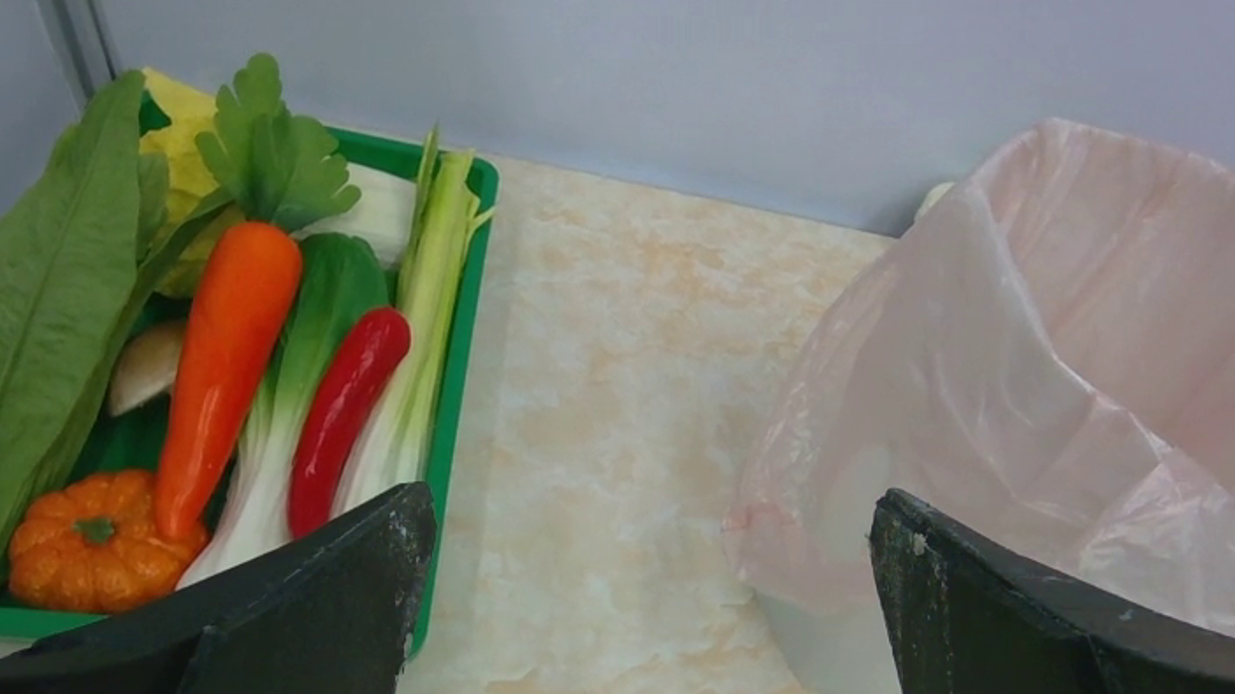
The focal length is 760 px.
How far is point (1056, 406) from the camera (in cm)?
23.0
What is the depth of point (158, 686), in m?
0.068
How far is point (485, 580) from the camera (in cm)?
43.6
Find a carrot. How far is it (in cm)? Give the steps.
Position in the image: (231, 357)
Edge pixels: (156, 526), (270, 226)
Span in the image = sqrt((270 - 156)^2 + (526 - 226)^2) = 321 px
Physical span ≈ 16.4 cm
Distance = focal length * physical span / span in the image = 760 * 16.4 / 321 = 38.8 cm
